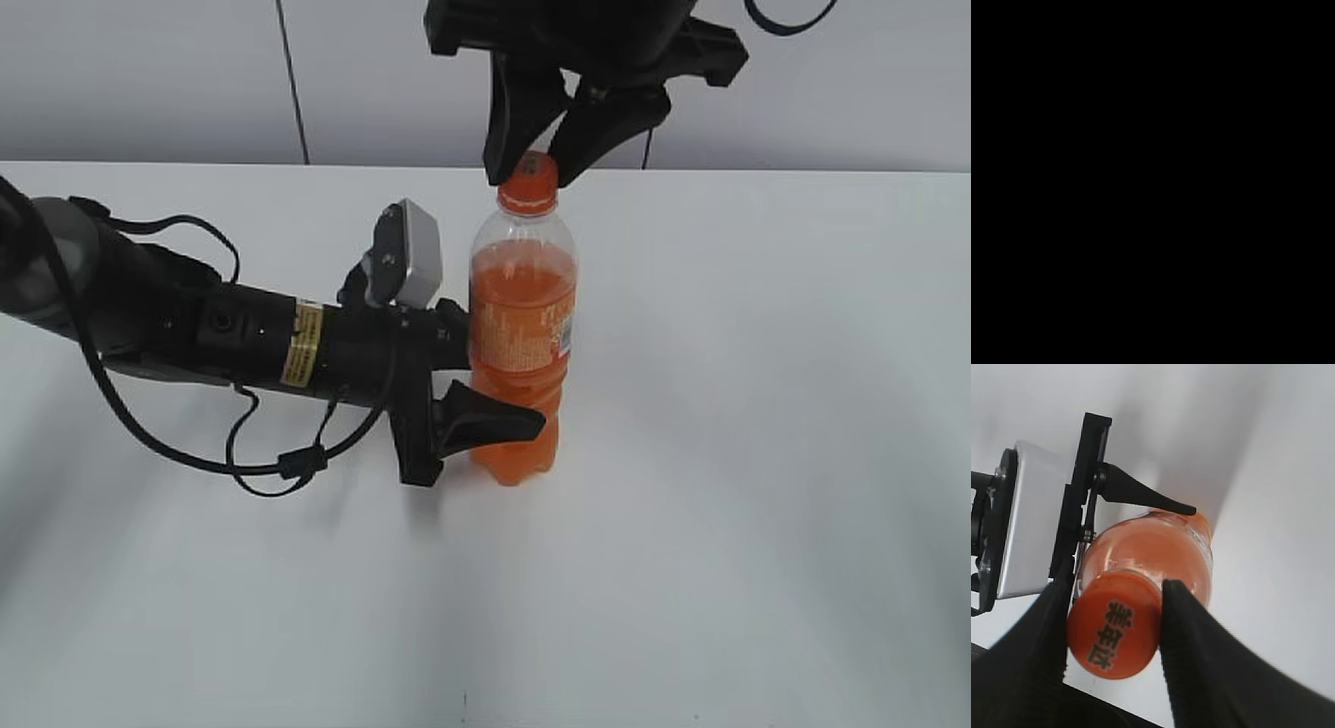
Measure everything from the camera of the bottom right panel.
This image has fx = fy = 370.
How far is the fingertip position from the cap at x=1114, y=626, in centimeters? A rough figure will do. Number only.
1
